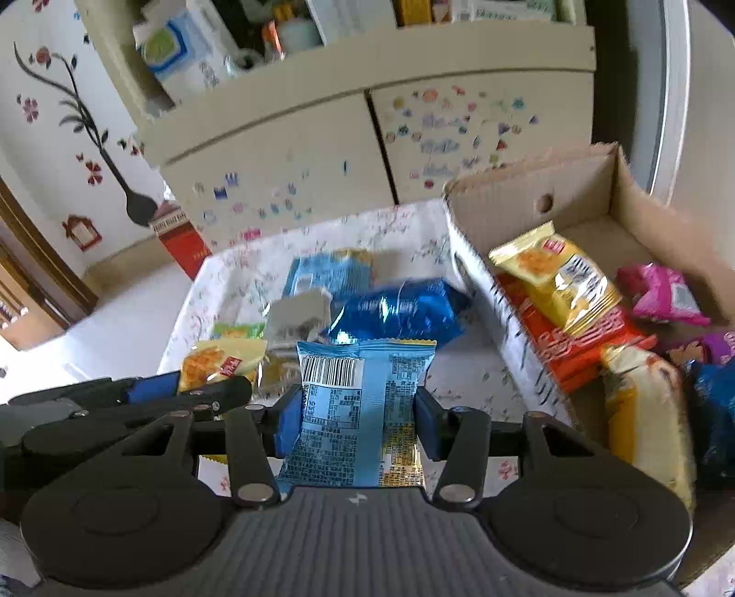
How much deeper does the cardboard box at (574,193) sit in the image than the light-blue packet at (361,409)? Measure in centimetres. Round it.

Roughly 12 cm.

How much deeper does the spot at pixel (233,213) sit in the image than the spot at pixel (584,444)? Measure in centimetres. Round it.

Roughly 34 cm.

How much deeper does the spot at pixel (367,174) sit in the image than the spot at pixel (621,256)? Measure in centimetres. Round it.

Roughly 13 cm.

